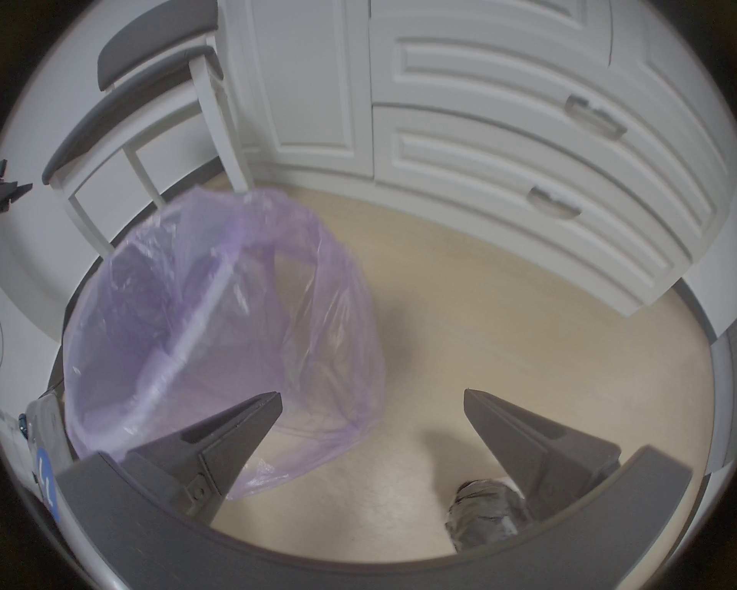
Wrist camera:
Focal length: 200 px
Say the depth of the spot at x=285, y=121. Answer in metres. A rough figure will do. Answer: 0.42 metres
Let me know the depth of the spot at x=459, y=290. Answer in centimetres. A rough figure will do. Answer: 37 centimetres
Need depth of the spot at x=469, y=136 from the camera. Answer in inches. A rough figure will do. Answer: 11 inches
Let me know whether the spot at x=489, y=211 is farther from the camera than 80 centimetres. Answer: no
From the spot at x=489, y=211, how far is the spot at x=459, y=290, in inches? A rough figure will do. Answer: 8 inches
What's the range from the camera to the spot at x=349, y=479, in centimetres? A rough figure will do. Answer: 20 centimetres
